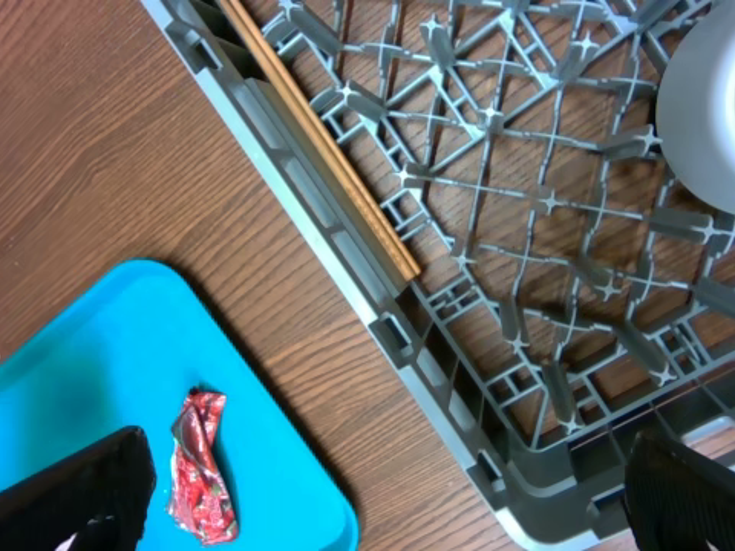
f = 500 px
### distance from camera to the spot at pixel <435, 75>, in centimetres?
about 32 centimetres

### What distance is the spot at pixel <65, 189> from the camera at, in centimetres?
about 42 centimetres

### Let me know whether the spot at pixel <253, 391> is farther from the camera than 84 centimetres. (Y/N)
N

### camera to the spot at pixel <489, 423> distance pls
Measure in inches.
about 13 inches

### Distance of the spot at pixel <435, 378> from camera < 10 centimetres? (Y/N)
N

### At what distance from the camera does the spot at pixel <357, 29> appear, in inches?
about 13 inches

